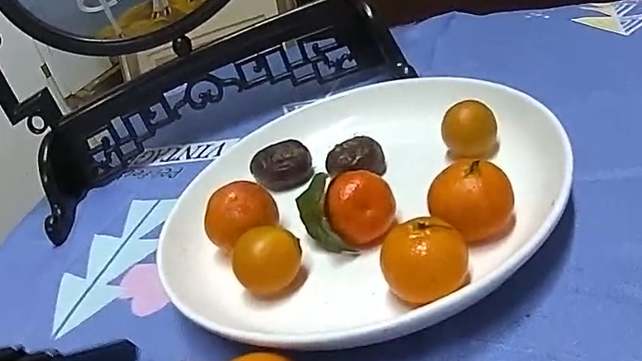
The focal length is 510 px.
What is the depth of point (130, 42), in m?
0.431
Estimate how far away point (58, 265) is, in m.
0.421
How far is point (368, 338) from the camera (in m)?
0.203
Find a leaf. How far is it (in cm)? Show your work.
Pixel: (311, 203)
Edge pixels: (308, 185), (336, 252)
Size in pixels = sqrt((336 - 308)^2 + (252 - 185)^2) = 73 px
True size: about 4.1 cm
Distance = focal length * true size / size in pixels = 510 * 4.1 / 73 = 28.6 cm
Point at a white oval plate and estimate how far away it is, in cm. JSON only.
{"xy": [343, 303], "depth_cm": 25.9}
